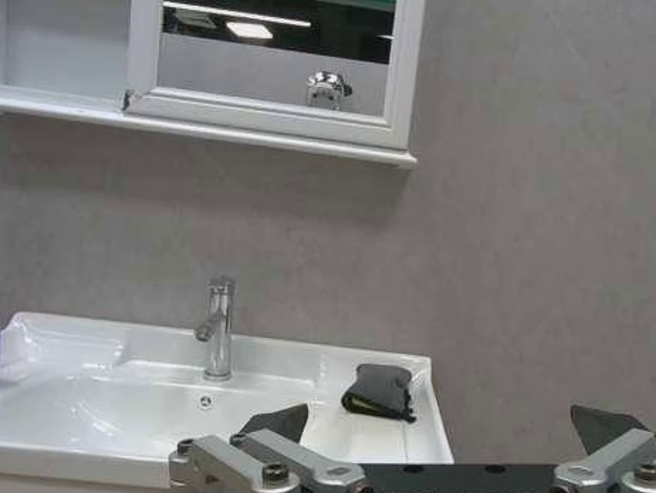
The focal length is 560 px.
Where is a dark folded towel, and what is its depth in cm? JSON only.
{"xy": [378, 389], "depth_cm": 96.6}
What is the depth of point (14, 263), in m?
1.051
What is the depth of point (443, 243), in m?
1.093
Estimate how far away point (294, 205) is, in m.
1.065
